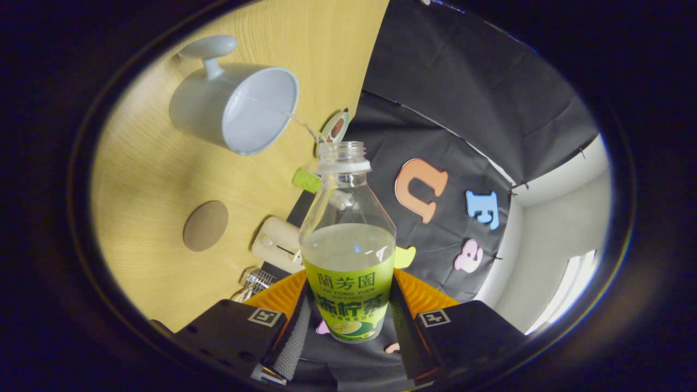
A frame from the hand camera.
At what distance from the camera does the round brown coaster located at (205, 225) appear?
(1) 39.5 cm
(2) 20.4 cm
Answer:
(2) 20.4 cm
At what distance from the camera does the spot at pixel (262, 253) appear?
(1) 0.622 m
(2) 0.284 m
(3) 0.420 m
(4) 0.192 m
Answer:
(3) 0.420 m
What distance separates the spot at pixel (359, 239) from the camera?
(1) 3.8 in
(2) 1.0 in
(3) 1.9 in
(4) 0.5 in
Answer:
(1) 3.8 in
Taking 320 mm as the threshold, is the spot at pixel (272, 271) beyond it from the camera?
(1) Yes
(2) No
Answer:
(1) Yes
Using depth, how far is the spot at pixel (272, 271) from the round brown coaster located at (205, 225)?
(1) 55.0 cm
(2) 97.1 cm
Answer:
(1) 55.0 cm
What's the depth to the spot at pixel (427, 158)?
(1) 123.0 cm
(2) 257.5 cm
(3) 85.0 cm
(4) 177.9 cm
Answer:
(3) 85.0 cm
